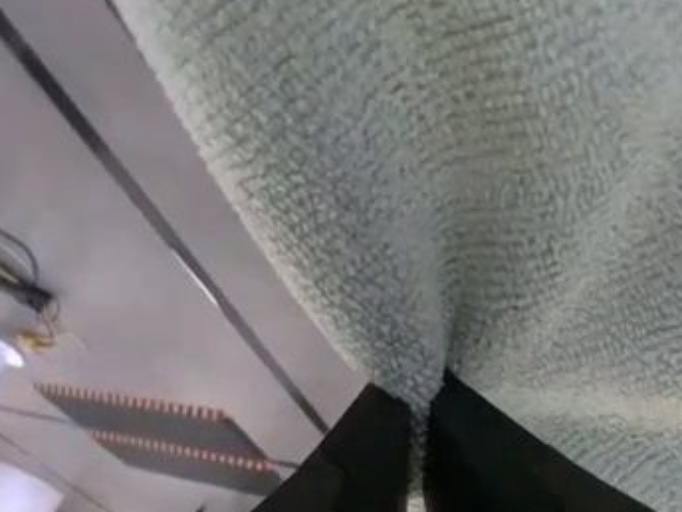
Work out how far the surface at <308, 413> is from the surface at <187, 239>. Use feet. Tell me briefly.
Answer:
About 3.2 ft, straight-line.
What's the camera's distance to the surface at <308, 413>, in feet? Tell me briefly.
Answer:
Approximately 8.4 ft.
which one is more distant the surface at <173, 445> or the surface at <187, 239>
Tell me briefly.
Answer:
Farther: the surface at <173, 445>
Compute the depth of the surface at <16, 114> in camera coordinates. Use feet. Tell me briefly.
Answer:
Approximately 5.7 ft.
How far into the scene is the surface at <54, 441>, counting from the camera, in feet? Tell me briefly.
Answer:
Looks like 13.4 ft.
How much depth separates the surface at <183, 302> from the surface at <42, 370>, in feet? Tell me briefly.
Answer:
Around 3.5 ft deeper.
